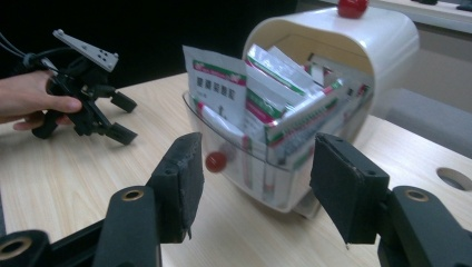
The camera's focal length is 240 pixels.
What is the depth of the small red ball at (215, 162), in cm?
18.0
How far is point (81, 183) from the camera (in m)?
0.31
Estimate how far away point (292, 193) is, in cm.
17.4
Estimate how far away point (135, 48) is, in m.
0.84
